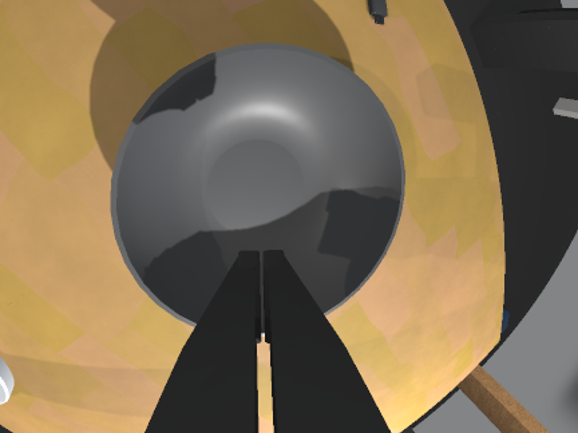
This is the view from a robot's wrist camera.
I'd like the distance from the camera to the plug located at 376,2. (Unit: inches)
6.1 inches.

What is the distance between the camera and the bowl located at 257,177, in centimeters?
17.4 centimeters.

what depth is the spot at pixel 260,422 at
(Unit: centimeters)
26.7 centimeters.

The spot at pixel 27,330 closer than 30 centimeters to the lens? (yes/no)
Yes.

